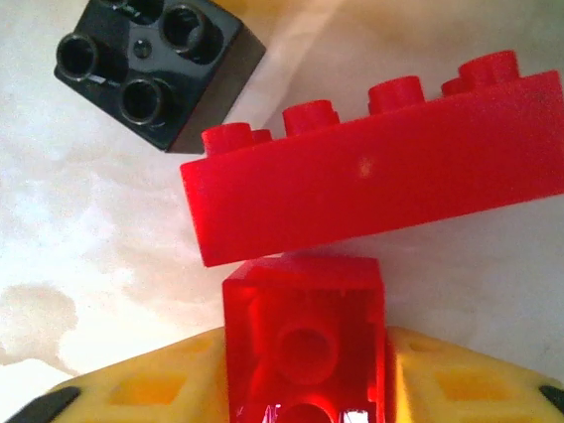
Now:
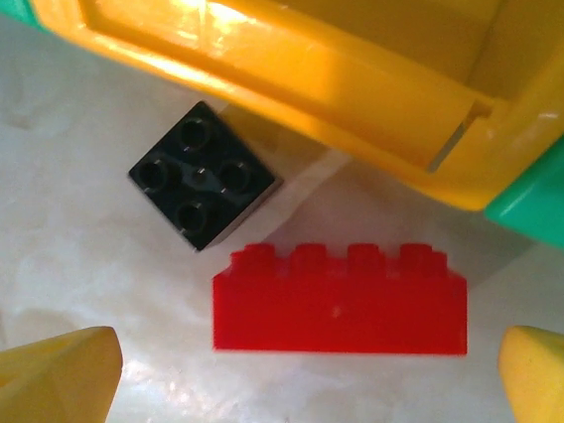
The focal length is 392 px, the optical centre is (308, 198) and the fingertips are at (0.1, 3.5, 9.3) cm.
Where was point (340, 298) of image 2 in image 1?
[366, 150]
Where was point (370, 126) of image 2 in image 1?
out of view
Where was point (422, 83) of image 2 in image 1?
out of view
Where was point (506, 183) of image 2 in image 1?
out of view
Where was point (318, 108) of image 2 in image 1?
out of view
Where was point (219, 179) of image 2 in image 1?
[167, 39]
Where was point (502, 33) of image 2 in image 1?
out of view
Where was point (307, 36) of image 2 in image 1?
out of view
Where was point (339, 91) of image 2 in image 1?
out of view
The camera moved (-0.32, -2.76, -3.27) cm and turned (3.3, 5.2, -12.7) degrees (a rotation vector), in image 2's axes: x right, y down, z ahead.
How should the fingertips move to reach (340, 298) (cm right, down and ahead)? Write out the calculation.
Same point in image 1: (366, 150)
Lens distortion: small
Corrected for the turn = (366, 150) rotated by (-3.3, -5.2, 12.7) degrees = (337, 183)
Parallax in y = 183 - 298 = -115 px
Pixels from centre = 183 - 198 = -15 px
Depth = (focal length · move down - pixels from centre · move ahead) / parallax = (392 · (-2.76) - (-15) · (-3.27)) / (-115) = (-1081.92 - 49.05) / (-115) = -1130.97 / (-115) = 9.8 cm
Right of the camera = (x - centre x) · depth / focal length = (340 - 308) · 9.8 / 392 = 0.8 cm
Down from the camera = (y - centre y) · depth / focal length = (298 - 198) · 9.8 / 392 = 2.5 cm
From the fingertips = (right, down, depth) - fingertips = (0.8, 2.5, 9.8) - (0.1, 3.5, 9.3) = (0.7, -1.0, 0.5) cm
Would the fingertips close on that exact spot? maybe
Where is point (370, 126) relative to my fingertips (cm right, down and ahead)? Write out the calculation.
Same point in image 1: out of view, so can't triangulate
Estimated depth ≈ 8.8 cm
Right of the camera = (x - centre x) · depth / focal length = (370 - 308) · 8.8 / 392 = 1.4 cm
Down from the camera = (y - centre y) · depth / focal length = (126 - 198) · 8.8 / 392 = -1.6 cm
From the fingertips = (right, down, depth) - fingertips = (1.4, -1.6, 8.8) - (0.1, 3.5, 9.3) = (1.3, -5.1, -0.5) cm
Would the fingertips close on that exact spot? no
